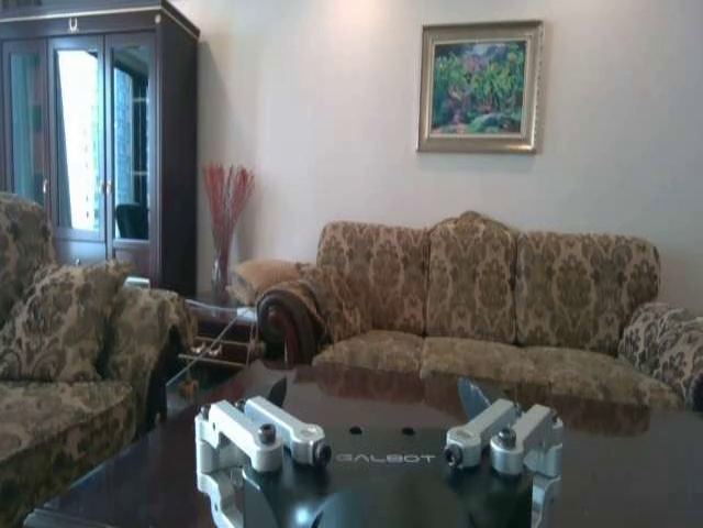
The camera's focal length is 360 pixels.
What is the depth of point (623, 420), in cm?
105.0
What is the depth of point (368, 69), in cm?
262.2
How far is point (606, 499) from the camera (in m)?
0.693
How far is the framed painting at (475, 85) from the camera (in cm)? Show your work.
Actual span ~ 78.2 cm
Endpoints: (421, 83), (540, 89)
Span in pixels = sqrt((540 - 421)**2 + (89 - 83)**2) = 119 px
Depth = focal length * actual span / span in pixels = 360 * 78.2 / 119 = 236.6 cm
